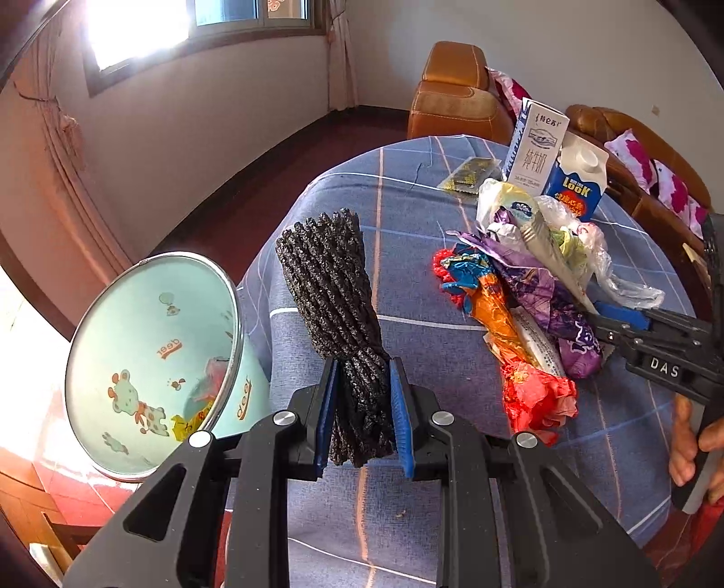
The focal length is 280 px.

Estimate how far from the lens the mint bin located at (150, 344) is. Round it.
About 0.28 m.
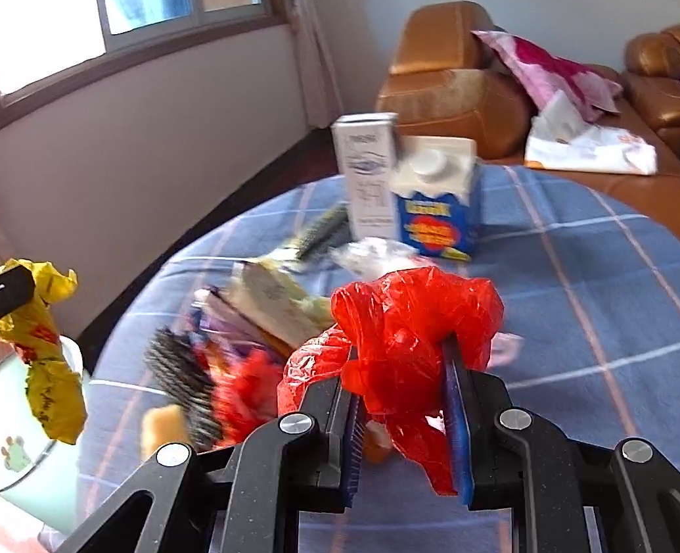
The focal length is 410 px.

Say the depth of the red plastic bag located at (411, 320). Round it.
About 0.11 m.
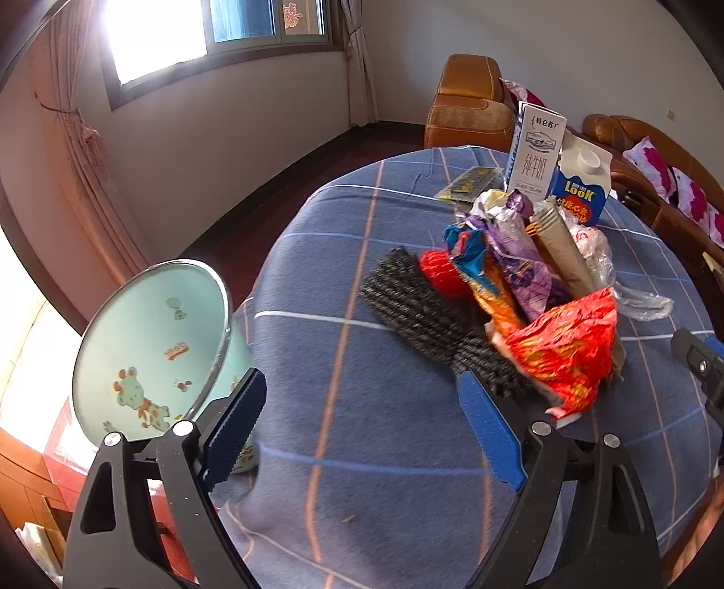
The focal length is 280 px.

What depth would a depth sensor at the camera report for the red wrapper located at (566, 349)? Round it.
About 0.11 m.
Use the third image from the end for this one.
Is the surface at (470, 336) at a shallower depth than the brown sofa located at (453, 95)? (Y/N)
Y.
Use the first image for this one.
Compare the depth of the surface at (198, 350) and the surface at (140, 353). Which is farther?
The surface at (198, 350).
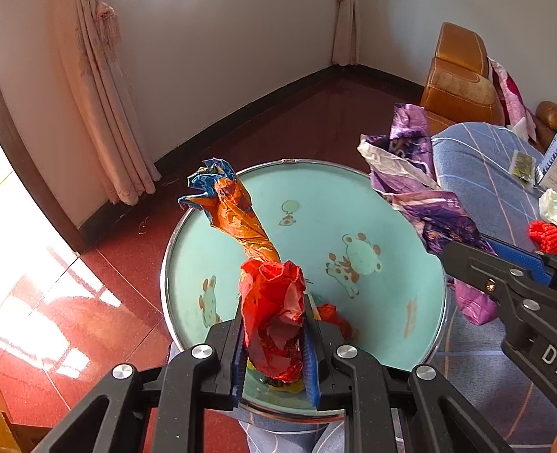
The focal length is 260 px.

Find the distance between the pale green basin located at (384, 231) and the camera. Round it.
About 0.26 m.
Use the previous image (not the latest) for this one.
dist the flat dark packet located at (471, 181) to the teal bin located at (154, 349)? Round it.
About 0.47 m.
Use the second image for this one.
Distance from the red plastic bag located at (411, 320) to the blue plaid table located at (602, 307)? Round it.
About 0.26 m.
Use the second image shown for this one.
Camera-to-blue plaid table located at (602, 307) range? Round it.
About 0.28 m.
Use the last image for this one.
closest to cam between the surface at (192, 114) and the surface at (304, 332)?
The surface at (304, 332).
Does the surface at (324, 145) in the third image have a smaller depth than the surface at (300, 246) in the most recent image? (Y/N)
N.
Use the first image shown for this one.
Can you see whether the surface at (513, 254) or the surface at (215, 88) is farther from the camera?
The surface at (215, 88).
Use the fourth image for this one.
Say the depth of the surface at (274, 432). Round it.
About 0.27 m.
